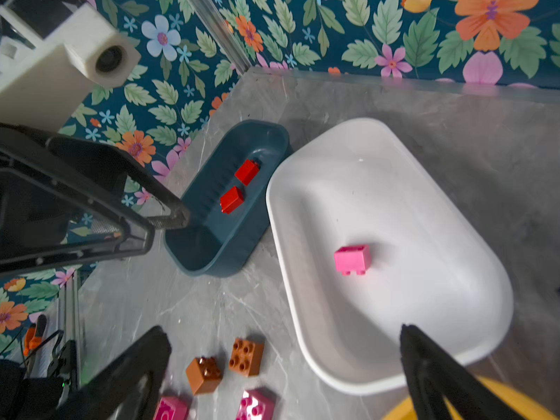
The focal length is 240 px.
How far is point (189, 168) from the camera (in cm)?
58.1
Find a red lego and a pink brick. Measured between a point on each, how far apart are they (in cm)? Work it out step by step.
Red lego: pixel (232, 198), depth ≈ 42.0 cm
Pink brick: pixel (256, 407), depth ≈ 24.3 cm
Gap across the image ≈ 21.3 cm
Depth gap = 42.0 - 24.3 = 17.7 cm
Straight-line distance = √(gap across the image² + depth gap²) = √(21.3² + 17.7²) = 27.7 cm
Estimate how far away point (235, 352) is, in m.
0.286
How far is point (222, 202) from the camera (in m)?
0.429
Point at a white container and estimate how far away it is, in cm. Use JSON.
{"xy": [351, 191], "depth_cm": 32.0}
